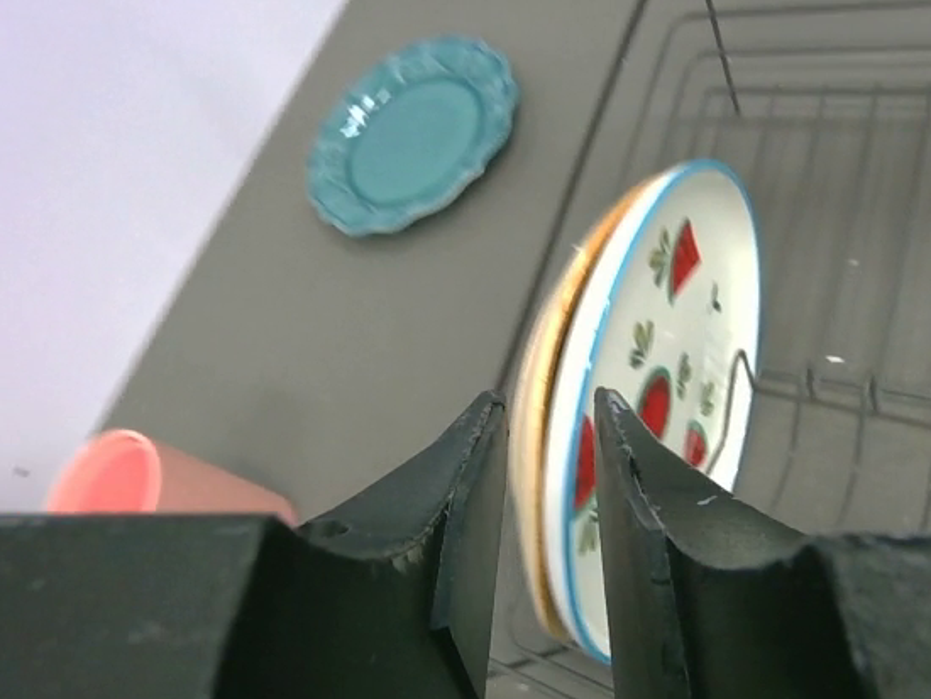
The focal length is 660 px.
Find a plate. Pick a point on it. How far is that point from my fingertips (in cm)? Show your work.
Where the fingertips would meet: at (547, 408), depth: about 14.9 cm
Plate: at (417, 131), depth: about 57.8 cm
Ahead = object depth - fingertip depth = 57.8 - 14.9 = 42.9 cm
Right of the fingertips: about -11.2 cm
Down from the fingertips: about -18.7 cm
Distance = sqrt(ahead^2 + right^2 + down^2) = sqrt(42.9^2 + (-11.2)^2 + (-18.7)^2) = 48.1 cm
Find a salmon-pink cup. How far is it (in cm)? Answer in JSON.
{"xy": [126, 473], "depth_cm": 40.1}
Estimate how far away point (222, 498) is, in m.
0.40
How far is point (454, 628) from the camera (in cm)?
7.7
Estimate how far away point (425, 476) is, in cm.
9.5
